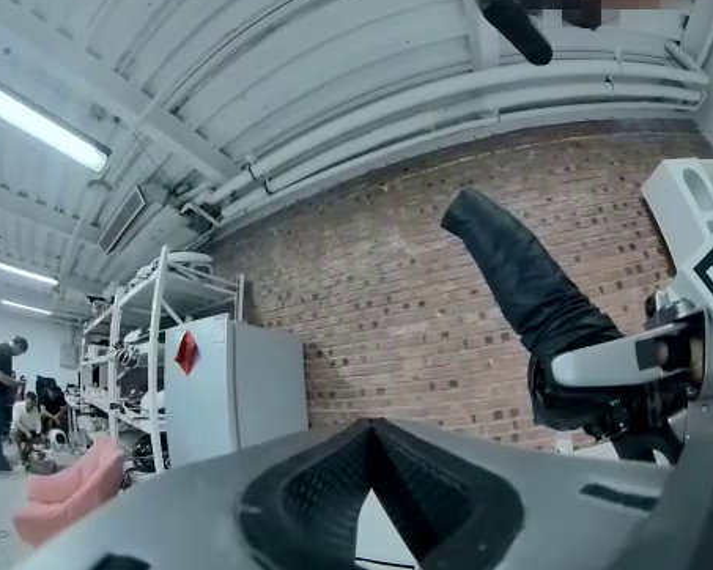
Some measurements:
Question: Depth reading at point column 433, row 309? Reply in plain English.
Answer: Around 1.15 m.

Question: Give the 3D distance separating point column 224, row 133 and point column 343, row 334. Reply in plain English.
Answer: That's roughly 1.66 m.

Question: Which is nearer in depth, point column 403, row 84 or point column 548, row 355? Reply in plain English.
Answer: Point column 548, row 355 is closer to the camera.

